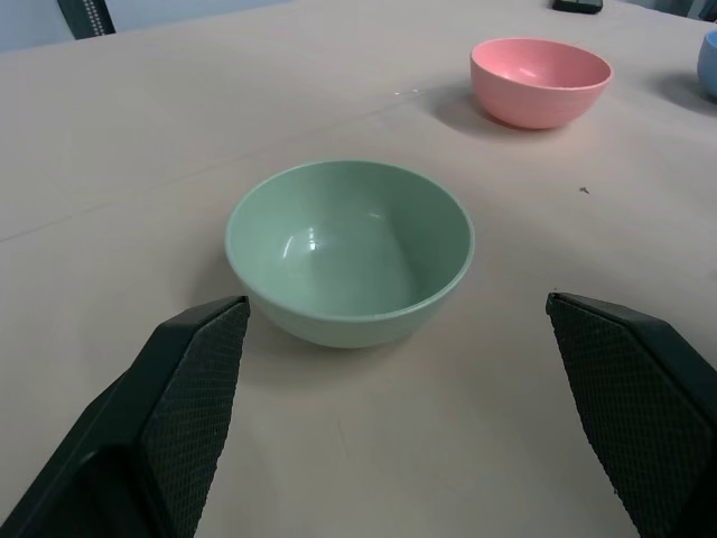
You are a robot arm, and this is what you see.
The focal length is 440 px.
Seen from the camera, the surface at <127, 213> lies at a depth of 32.4 centimetres.
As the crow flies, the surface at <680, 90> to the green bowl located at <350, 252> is 46.2 centimetres.
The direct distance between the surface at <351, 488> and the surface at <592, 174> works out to 32.1 centimetres.
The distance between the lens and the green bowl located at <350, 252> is 28.3 centimetres.
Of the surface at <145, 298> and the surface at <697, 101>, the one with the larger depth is the surface at <697, 101>.
